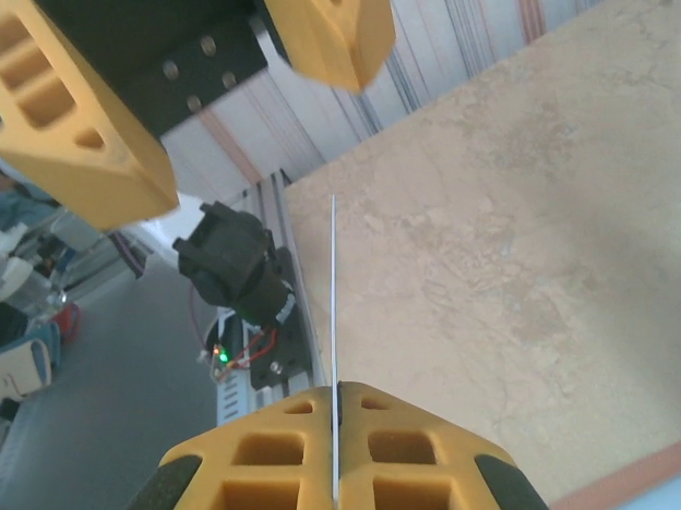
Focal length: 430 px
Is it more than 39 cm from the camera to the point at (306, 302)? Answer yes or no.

Yes

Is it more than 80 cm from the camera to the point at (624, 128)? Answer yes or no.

No

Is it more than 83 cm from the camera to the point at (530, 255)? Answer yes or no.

No

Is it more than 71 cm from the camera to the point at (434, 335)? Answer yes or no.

No

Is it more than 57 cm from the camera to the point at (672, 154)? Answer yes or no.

No

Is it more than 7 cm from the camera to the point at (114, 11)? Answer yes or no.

Yes

